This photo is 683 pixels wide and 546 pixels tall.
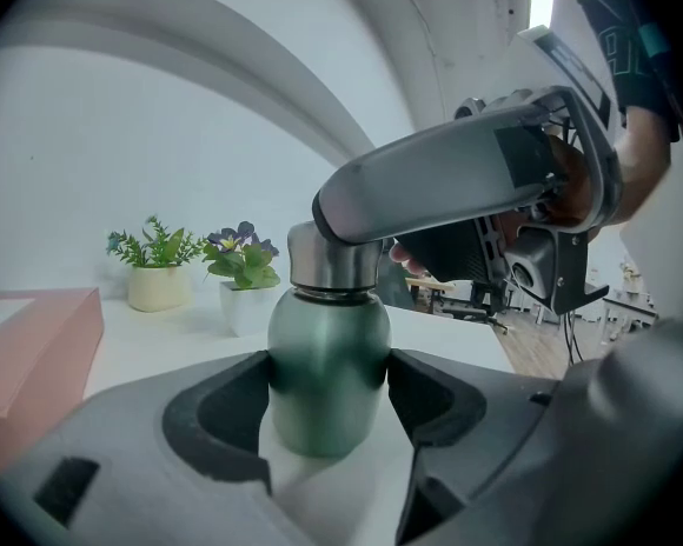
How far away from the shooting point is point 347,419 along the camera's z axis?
73 mm

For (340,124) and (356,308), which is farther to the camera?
(340,124)

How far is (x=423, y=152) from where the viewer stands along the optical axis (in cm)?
3.8

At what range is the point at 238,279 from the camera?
0.170 meters

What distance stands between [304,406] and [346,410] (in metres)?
0.020

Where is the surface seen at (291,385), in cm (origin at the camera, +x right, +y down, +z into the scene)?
(-2.2, 5.2, 7.2)

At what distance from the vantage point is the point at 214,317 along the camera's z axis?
0.846ft

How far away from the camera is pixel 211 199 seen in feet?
1.215

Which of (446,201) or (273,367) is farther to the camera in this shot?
(273,367)

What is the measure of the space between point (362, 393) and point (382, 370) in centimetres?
1.5

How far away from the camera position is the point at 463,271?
0.120m

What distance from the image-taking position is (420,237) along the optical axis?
0.117 m

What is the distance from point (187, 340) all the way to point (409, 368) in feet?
0.816

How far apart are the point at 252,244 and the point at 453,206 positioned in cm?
21.2

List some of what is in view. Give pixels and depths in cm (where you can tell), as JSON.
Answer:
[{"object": "cream pot", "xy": [157, 273]}, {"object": "purple-flowered pot plant", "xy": [240, 271], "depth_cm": 18.1}, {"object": "travel cup", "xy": [329, 366], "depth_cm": 6.8}]

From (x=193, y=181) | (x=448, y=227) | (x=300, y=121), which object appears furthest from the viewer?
(x=300, y=121)

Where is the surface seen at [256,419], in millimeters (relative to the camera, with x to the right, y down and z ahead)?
(-37, 67, 63)

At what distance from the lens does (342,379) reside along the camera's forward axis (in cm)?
7.0
